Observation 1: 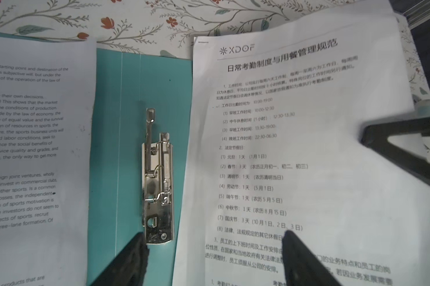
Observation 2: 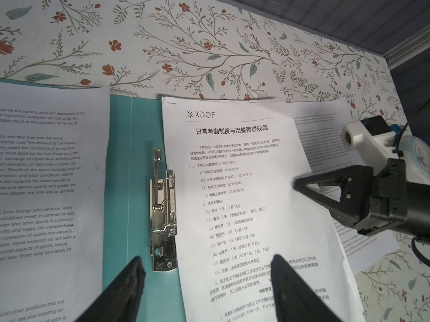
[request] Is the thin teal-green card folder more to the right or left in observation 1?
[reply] left
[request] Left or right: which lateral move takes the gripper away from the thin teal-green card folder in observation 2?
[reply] right
